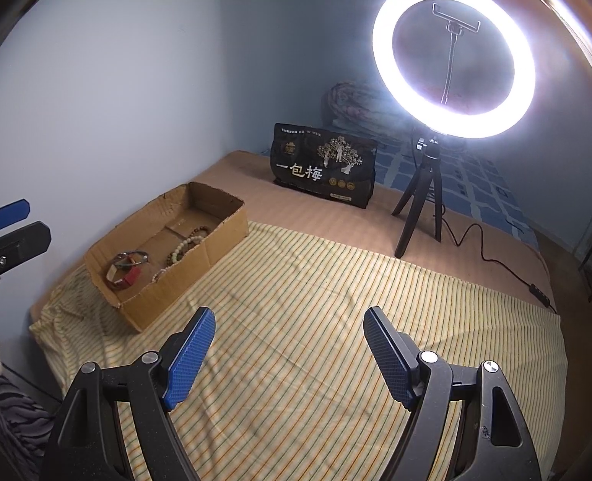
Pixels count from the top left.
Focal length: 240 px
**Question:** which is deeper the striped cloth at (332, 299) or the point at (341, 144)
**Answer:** the point at (341, 144)

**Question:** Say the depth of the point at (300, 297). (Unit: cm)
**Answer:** 30.4 centimetres

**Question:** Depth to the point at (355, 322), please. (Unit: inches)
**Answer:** 10.8 inches

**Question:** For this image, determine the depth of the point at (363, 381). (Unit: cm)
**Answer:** 21.5 centimetres

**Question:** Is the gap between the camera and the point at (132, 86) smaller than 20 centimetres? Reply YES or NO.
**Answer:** NO

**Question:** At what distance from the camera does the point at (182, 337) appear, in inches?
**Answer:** 3.2 inches

